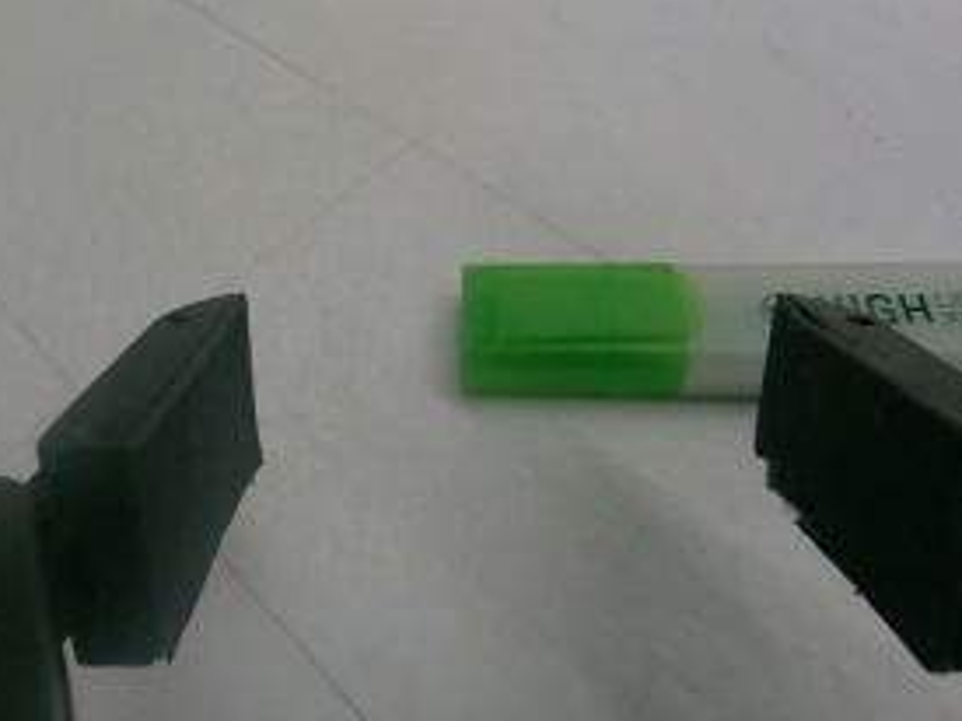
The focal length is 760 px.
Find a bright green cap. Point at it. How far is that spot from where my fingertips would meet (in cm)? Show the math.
Where the fingertips would meet: pixel (499, 344), depth ≈ 11.2 cm
Bright green cap: pixel (578, 330), depth ≈ 13.7 cm
Forward = object depth − fingertip depth = 13.7 − 11.2 = 2.5 cm
Right of the fingertips ≈ 1.6 cm
Down from the fingertips ≈ -0.1 cm
Straight-line distance = √(forward² + right² + down²) = √(2.5² + 1.6² + (-0.1)²) = 3.0 cm
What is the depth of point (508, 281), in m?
0.144
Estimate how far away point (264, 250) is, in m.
0.169
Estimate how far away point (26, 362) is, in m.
0.154
